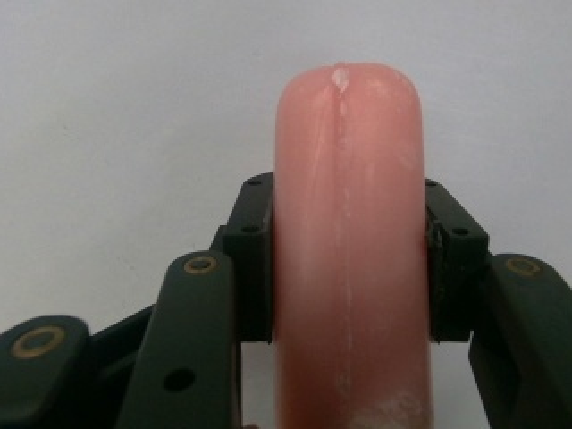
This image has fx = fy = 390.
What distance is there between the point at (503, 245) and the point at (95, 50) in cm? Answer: 14.8 cm.
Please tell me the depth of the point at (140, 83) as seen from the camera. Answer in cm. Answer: 13.0 cm.
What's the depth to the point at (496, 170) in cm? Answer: 12.2 cm.
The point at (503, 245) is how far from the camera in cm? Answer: 11.9 cm.
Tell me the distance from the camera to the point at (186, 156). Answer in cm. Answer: 12.7 cm.
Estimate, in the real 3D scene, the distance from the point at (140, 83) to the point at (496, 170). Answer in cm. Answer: 12.0 cm.
